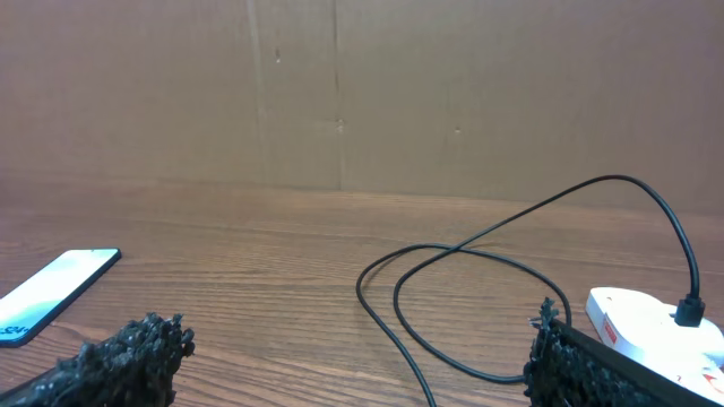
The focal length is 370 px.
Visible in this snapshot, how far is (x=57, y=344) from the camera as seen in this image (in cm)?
34.4

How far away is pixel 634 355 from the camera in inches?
10.50

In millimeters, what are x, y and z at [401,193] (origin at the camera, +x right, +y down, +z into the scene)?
(74, -13, 642)

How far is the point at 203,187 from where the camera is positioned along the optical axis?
69.9 centimetres

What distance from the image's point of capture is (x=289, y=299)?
39.5cm

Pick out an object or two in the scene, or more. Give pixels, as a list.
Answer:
- cable (455, 250)

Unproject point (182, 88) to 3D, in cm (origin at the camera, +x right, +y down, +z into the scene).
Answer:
(-31.4, -20.2, 65.2)

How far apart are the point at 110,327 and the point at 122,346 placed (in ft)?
1.194

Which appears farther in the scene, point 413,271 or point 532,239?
point 532,239

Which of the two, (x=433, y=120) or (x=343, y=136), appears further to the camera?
(x=343, y=136)

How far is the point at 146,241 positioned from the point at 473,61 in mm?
538

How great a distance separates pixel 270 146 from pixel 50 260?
35.4 centimetres

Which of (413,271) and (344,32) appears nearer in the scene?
(413,271)

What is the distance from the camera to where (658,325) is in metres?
0.272

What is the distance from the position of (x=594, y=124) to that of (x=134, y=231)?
702 mm

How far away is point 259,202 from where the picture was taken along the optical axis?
24.46 inches

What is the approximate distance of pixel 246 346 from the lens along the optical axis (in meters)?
0.336

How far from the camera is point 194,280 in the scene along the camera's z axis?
0.428m
